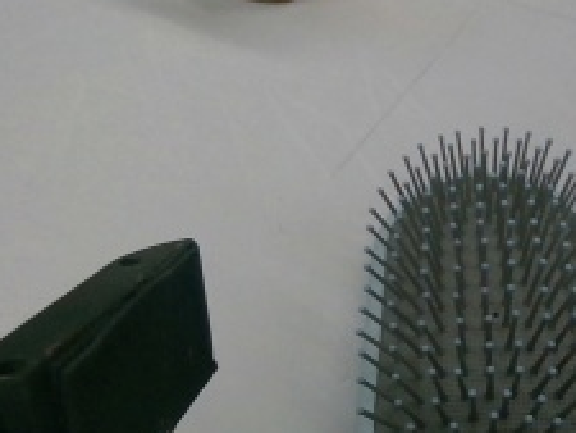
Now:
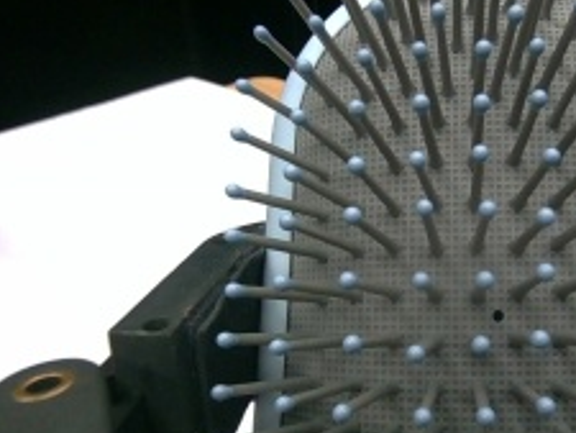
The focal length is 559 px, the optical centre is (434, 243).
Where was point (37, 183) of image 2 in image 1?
out of view
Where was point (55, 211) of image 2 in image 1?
out of view
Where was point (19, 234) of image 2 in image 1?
out of view
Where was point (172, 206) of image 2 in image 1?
out of view
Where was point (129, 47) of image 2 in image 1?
out of view
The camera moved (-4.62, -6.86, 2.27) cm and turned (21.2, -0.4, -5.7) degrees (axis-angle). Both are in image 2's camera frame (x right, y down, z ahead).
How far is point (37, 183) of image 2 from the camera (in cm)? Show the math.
In image 1: out of view, so can't triangulate
Depth ≈ 40.3 cm
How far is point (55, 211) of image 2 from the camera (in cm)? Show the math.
In image 1: out of view, so can't triangulate
Depth ≈ 37.4 cm
